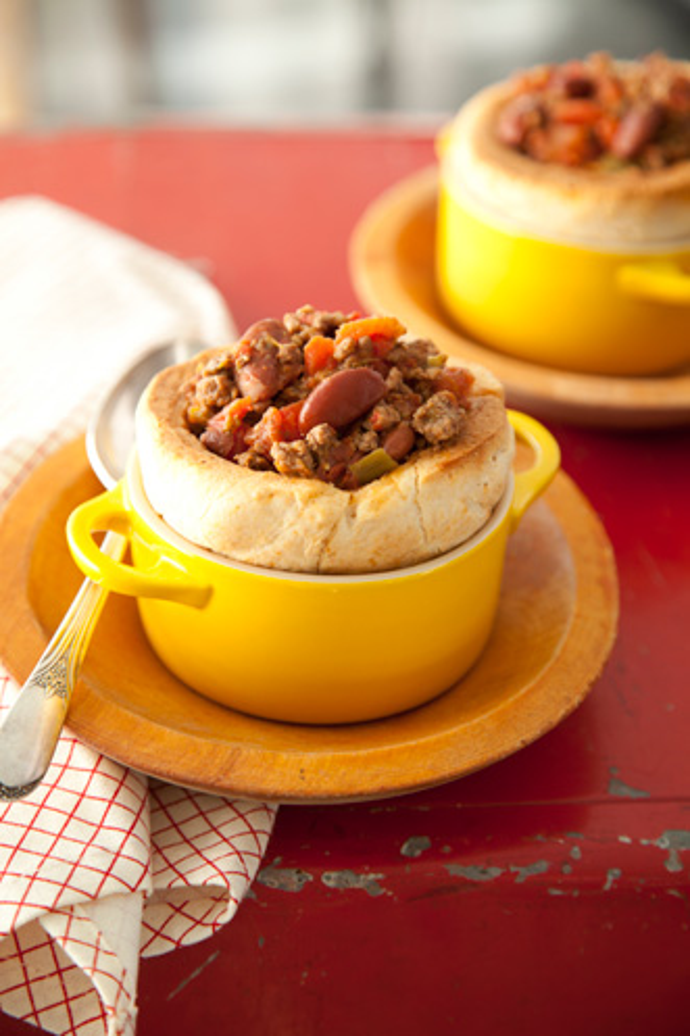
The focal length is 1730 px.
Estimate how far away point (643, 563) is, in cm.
57.5
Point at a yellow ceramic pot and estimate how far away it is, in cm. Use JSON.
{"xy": [309, 613], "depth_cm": 45.4}
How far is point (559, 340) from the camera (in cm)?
63.3
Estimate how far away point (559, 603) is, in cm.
51.4
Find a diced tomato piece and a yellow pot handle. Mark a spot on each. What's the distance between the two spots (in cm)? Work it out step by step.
Diced tomato piece: at (374, 332), depth ≈ 48.4 cm
Yellow pot handle: at (119, 572), depth ≈ 45.8 cm
Difference across the image ≈ 9.5 cm
Depth difference = 48.4 - 45.8 = 2.6 cm
Distance = sqrt(difference across the image^2 + depth difference^2) = sqrt(9.5^2 + 2.6^2) = 9.8 cm
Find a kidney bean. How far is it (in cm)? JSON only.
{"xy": [342, 399], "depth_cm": 46.3}
